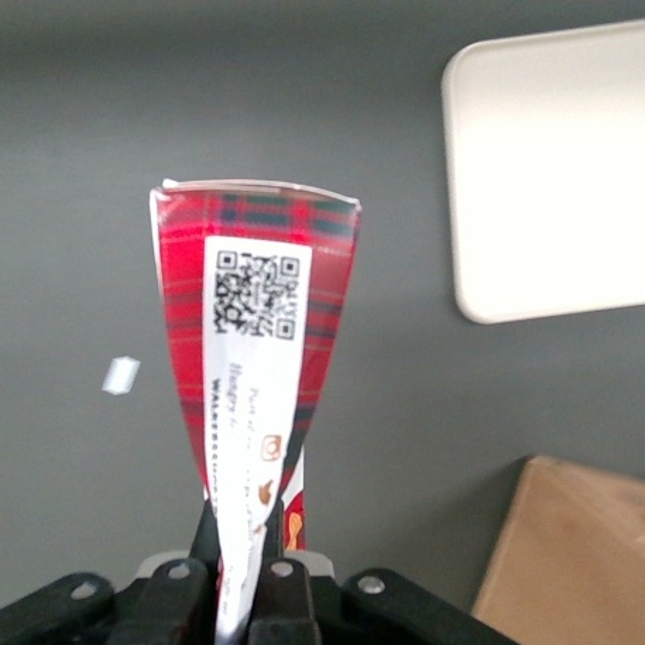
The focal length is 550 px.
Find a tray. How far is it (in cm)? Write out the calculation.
Pixel: (586, 170)
Opposite edges: (575, 30), (610, 308)
Apparent span = sqrt((610 - 575)^2 + (308 - 30)^2) = 280 px
Actual span: about 27.1 cm
Depth = focal length * actual span / apparent span = 550 * 27.1 / 280 = 53.2 cm
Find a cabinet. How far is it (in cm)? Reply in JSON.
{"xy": [593, 566], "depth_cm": 42.9}
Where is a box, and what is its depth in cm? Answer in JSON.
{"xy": [254, 367], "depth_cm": 10.3}
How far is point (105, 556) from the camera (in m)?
0.605
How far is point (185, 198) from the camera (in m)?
0.102
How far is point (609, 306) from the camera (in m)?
0.563
